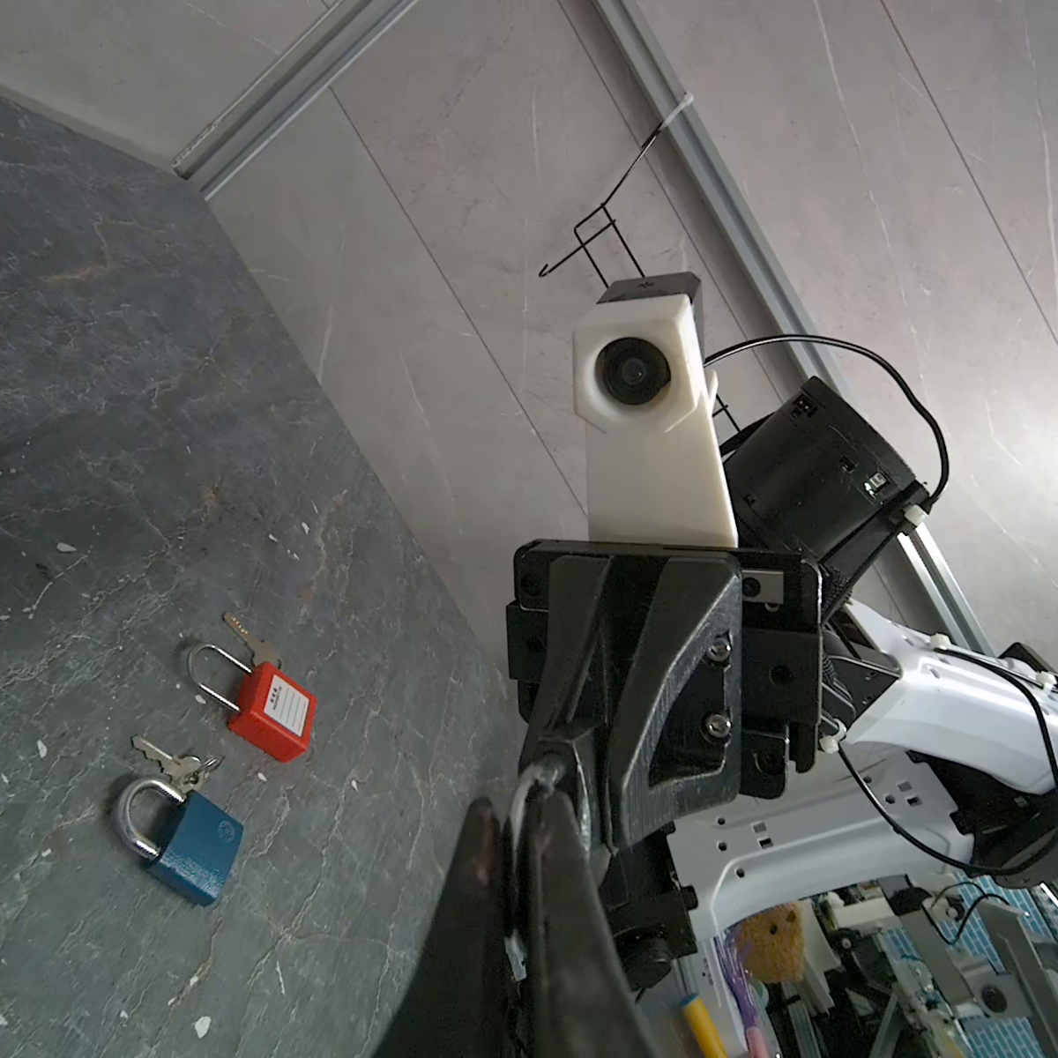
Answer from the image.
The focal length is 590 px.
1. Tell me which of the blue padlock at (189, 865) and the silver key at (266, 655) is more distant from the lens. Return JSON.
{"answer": "silver key"}
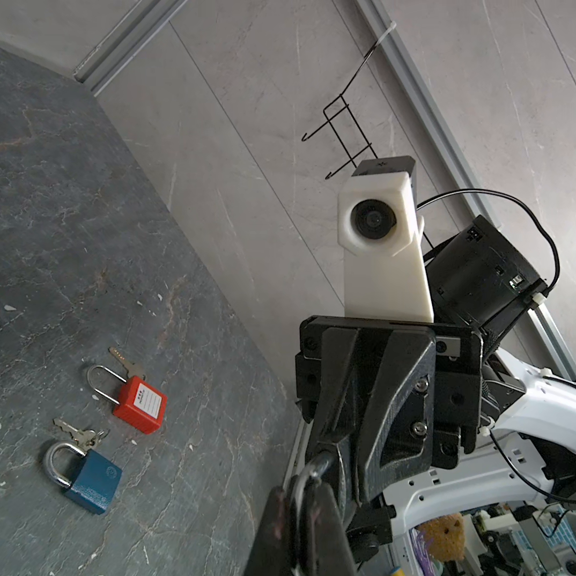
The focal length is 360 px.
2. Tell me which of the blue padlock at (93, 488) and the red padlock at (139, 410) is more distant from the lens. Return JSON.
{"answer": "red padlock"}
